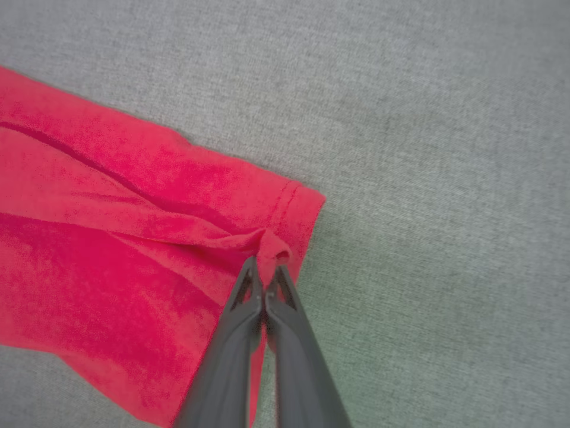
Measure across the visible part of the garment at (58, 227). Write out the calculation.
Physical size ≈ 13.1 cm
Endpoints: (10, 345), (108, 108)
Apparent size = √((108 − 10)² + (345 − 108)²) = 256 px
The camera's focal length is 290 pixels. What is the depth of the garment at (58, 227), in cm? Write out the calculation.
Distance = focal length × physical size / apparent size = 290 × 13.1 / 256 = 14.8 cm
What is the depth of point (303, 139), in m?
0.145
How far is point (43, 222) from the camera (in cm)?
14.7
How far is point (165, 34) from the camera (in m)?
0.158
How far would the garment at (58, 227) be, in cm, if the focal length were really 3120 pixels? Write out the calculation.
Distance = focal length × physical size / apparent size = 3120 × 13.1 / 256 = 159.7 cm
